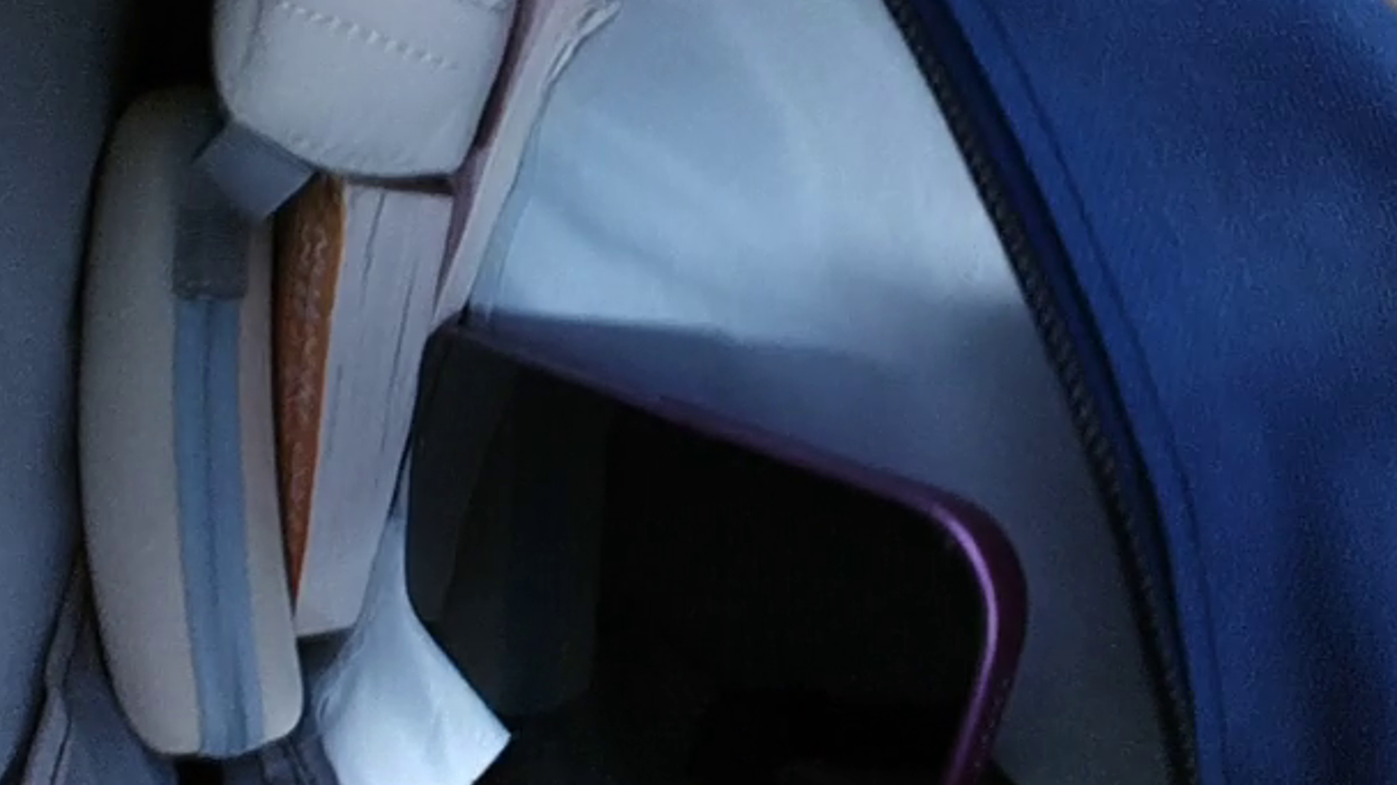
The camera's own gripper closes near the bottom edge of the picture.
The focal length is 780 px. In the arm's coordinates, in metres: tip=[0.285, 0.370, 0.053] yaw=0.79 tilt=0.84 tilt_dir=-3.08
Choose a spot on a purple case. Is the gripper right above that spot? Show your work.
Purple case: at (691, 613)
Going straight down, the gripper lands at: (754, 765)
Gap right in the picture: about -0.011 m
Gap up in the picture: about 0.020 m
Picture right, in the arm's axes = (cos(yaw), sin(yaw)) = (cos(0.79), sin(0.79)) = (0.704, 0.710)
Picture up, in the arm's axes = (-sin(yaw), cos(yaw)) = (-0.710, 0.704)
Move = gap right * picture right + gap up * picture up = -0.011 * (0.704, 0.710) + 0.020 * (-0.710, 0.704) = (-0.022, 0.006) m
Goal = tip + move = (0.285, 0.370) + (-0.022, 0.006) = (0.263, 0.376) m
Distance to move = sqrt((-0.022)^2 + 0.006^2) = 0.023 m
Lined up (within 0.02 m)? 0.023 >= 0.02, so no
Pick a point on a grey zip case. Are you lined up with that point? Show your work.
Grey zip case: at (178, 473)
Going straight down, the gripper lands at: (754, 765)
Gap right in the picture: about -0.136 m
Gap up in the picture: about 0.035 m
Picture right, in the arm's axes = (cos(yaw), sin(yaw)) = (cos(0.79), sin(0.79)) = (0.704, 0.710)
Picture up, in the arm's axes = (-sin(yaw), cos(yaw)) = (-0.710, 0.704)
Move = gap right * picture right + gap up * picture up = -0.136 * (0.704, 0.710) + 0.035 * (-0.710, 0.704) = (-0.121, -0.072) m
Goal = tip + move = (0.285, 0.370) + (-0.121, -0.072) = (0.164, 0.298) m
Distance to move = sqrt((-0.121)^2 + (-0.072)^2) = 0.141 m
Lined up (within 0.02 m)? 0.141 >= 0.02, so no
